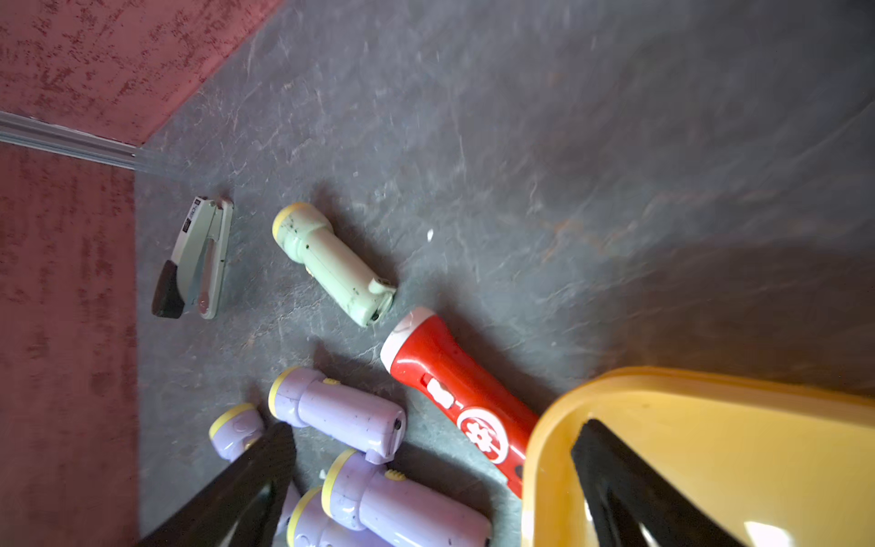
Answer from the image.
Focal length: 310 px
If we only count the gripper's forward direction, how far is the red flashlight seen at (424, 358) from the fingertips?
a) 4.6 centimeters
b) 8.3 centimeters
b)
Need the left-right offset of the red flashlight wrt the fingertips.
0.6 centimeters to the left
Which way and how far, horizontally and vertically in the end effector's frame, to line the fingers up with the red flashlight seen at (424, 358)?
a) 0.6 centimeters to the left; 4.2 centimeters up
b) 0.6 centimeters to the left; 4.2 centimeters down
b)
